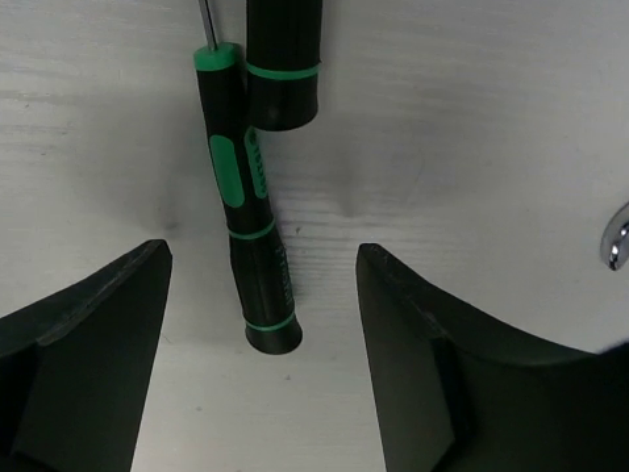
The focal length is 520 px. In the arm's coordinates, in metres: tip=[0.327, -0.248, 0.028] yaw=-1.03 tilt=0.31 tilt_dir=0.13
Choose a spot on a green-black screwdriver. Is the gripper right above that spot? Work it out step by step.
Green-black screwdriver: pixel (258, 257)
Where the gripper would land: (262, 251)
Gap right in the picture ≈ -0.002 m
Gap up in the picture ≈ 0.003 m
Picture right, in the arm's axes = (cos(yaw), sin(yaw)) = (cos(-1.03), sin(-1.03)) = (0.515, -0.857)
Picture up, in the arm's axes = (-sin(yaw), cos(yaw)) = (0.857, 0.515)
Move = gap right × picture right + gap up × picture up = -0.002 × (0.515, -0.857) + 0.003 × (0.857, 0.515) = (0.002, 0.003) m
New position = tip + move = (0.327, -0.248) + (0.002, 0.003) = (0.329, -0.245) m
Distance to move = √(0.002² + 0.003²) = 0.004 m
Lined up (within 0.02 m)? 0.004 < 0.02, so yes
